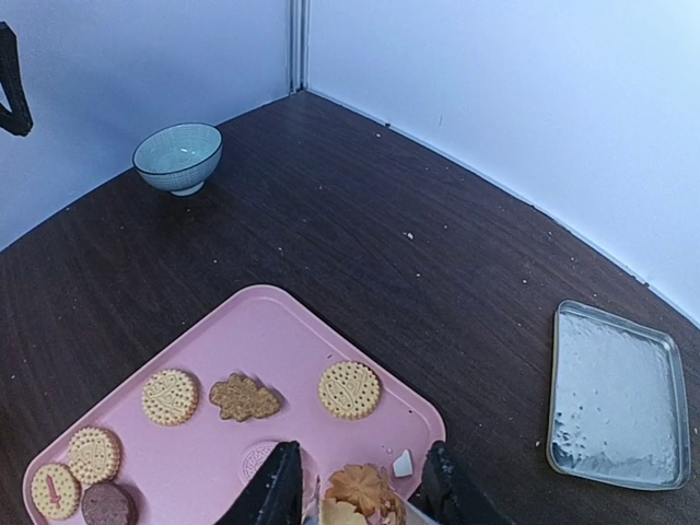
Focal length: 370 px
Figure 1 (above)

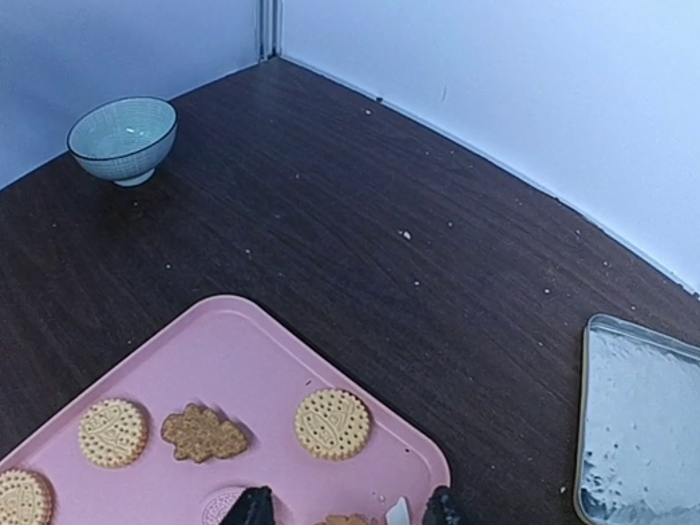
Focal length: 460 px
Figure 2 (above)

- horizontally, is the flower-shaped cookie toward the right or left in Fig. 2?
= left
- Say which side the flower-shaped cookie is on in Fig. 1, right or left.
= left
